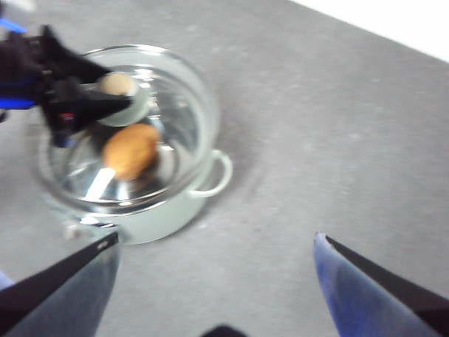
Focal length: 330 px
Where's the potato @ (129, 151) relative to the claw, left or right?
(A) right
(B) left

B

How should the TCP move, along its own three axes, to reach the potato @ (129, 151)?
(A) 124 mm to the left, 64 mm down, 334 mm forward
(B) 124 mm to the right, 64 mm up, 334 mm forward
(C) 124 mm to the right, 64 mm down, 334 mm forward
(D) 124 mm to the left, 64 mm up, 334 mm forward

A

